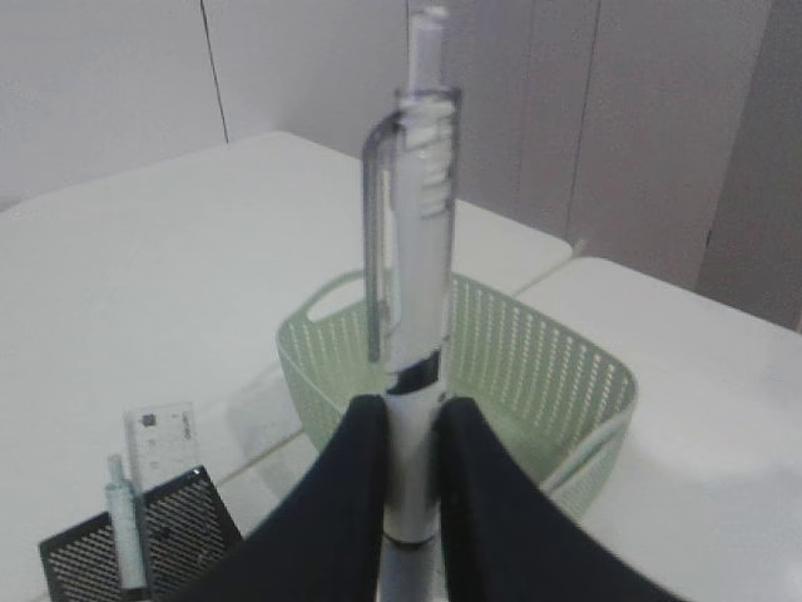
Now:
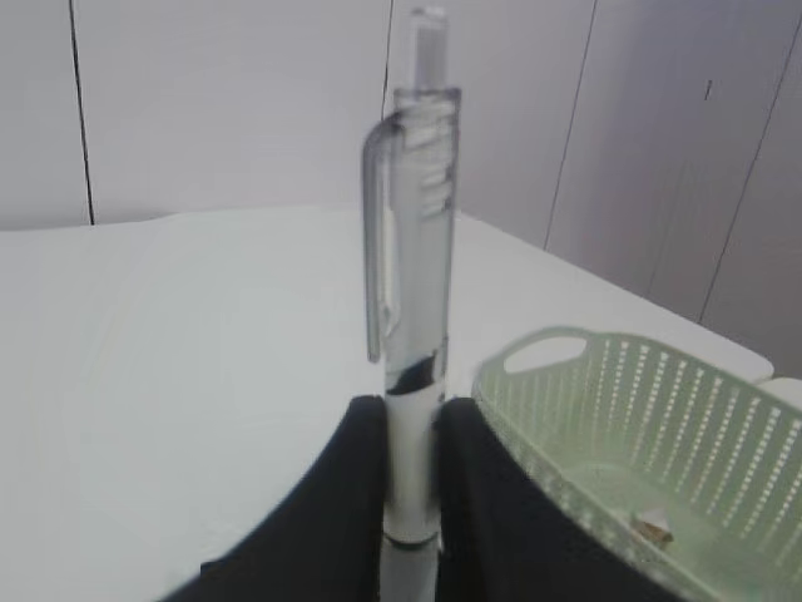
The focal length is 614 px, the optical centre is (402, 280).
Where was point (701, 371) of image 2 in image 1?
[467, 285]
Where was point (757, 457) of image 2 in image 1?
[511, 344]
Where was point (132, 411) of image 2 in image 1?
[7, 411]
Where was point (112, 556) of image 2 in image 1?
[7, 535]
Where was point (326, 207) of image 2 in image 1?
[179, 164]
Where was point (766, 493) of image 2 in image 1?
[521, 370]
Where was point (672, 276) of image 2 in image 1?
[538, 158]
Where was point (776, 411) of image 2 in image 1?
[516, 309]
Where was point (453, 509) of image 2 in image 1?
on the gripper
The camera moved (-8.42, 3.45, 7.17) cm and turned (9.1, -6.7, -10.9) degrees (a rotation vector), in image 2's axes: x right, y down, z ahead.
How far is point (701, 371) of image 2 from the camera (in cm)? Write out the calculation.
Same point in image 1: (467, 285)
Lens distortion: small
Corrected for the turn = (467, 285) rotated by (-9.1, 6.7, 10.9) degrees = (531, 404)
Disparity in x = 531 - 701 = -170 px
Pixels from centre = 531 - 402 = 129 px
Depth = (focal length × move right - pixels from centre × move ahead) / disparity = (614 × (-8.42) - 129 × 7.17) / (-170) = (-5169.88 - 924.93) / (-170) = -6094.81 / (-170) = 35.9 cm
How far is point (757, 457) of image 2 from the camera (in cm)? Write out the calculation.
Same point in image 1: (511, 344)
Lens distortion: small
Corrected for the turn = (511, 344) rotated by (-9.1, 6.7, 10.9) degrees = (567, 476)
Disparity in x = 567 - 757 = -190 px
Pixels from centre = 567 - 402 = 165 px
Depth = (focal length × move right - pixels from centre × move ahead) / disparity = (614 × (-8.42) - 165 × 7.17) / (-190) = (-5169.88 - 1183.05) / (-190) = -6352.93 / (-190) = 33.4 cm
